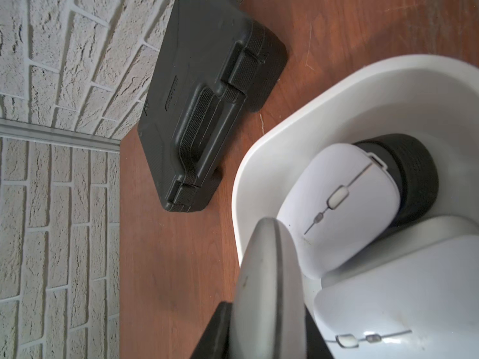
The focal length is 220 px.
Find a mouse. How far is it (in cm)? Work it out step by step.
Location: (340, 206)
Opposite edges: (305, 169), (365, 245)
Span in the image = sqrt((365 - 305)**2 + (245 - 169)**2) = 97 px
Actual span ~ 5.7 cm
Depth = focal length * actual span / span in the image = 220 * 5.7 / 97 = 12.9 cm
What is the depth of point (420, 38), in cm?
15.1
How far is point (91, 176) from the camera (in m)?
0.706
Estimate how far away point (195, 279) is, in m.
0.339
